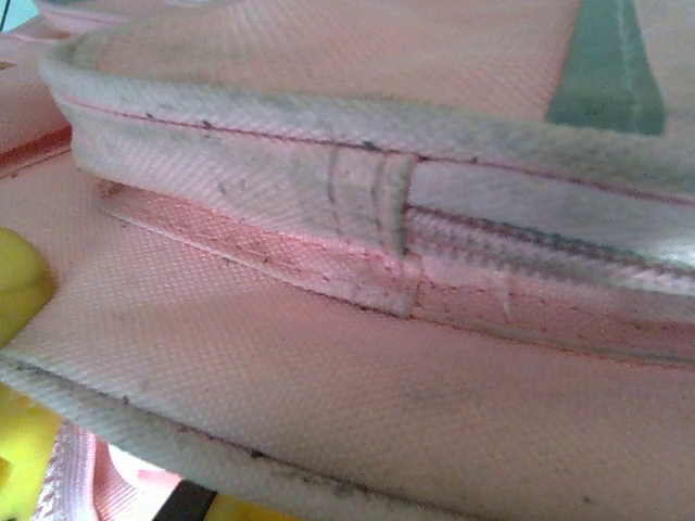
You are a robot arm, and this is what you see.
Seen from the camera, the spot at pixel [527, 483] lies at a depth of five centimetres.
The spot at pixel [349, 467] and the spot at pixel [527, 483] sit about two centimetres from each other.
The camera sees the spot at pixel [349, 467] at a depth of six centimetres.
